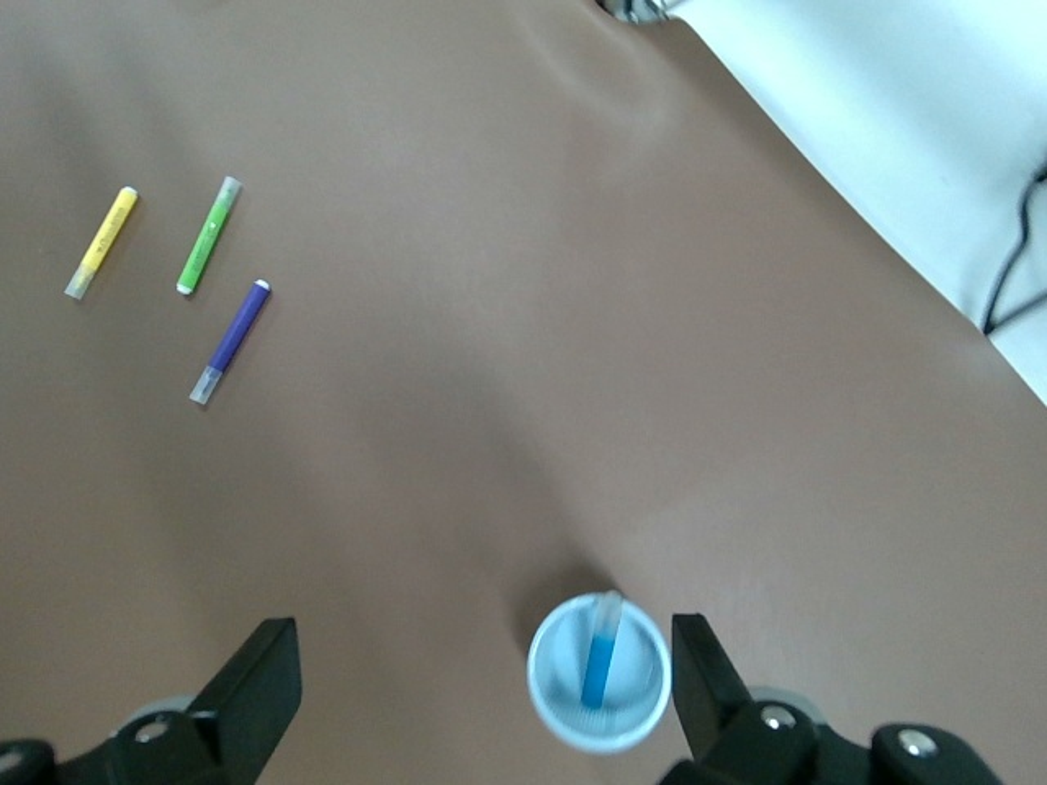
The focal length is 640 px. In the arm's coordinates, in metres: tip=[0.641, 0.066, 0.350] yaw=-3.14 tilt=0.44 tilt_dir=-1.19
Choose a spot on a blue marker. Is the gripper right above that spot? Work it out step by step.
Blue marker: pixel (609, 609)
Spot straight below the gripper: (578, 599)
Offset right in the picture ≈ 0.020 m
Offset up in the picture ≈ -0.006 m
Picture right, in the arm's axes = (cos(yaw), sin(yaw)) = (cos(-3.14), sin(-3.14)) = (-1.000, -0.002)
Picture up, in the arm's axes = (-sin(yaw), cos(yaw)) = (0.002, -1.000)
Move = offset right · picture right + offset up · picture up = 0.020 · (-1.000, -0.002) + (-0.006) · (0.002, -1.000) = (-0.020, 0.006) m
Goal = tip + move = (0.641, 0.066) + (-0.020, 0.006) = (0.621, 0.072) m
Length of the move = √((-0.020)² + 0.006²) = 0.021 m
Lined up (within 0.02 m)? 0.021 ≥ 0.02, so no
